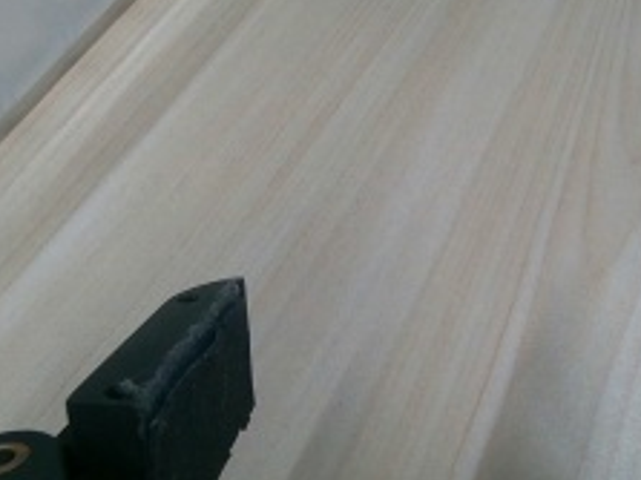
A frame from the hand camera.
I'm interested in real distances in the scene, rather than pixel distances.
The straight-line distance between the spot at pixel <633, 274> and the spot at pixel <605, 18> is 3.7 in.
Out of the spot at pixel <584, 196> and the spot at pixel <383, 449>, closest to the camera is the spot at pixel <383, 449>.
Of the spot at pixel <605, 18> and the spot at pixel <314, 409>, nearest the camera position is the spot at pixel <314, 409>.
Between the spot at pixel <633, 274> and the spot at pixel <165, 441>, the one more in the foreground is the spot at pixel <165, 441>.
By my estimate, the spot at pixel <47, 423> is 5.2 in from the camera.
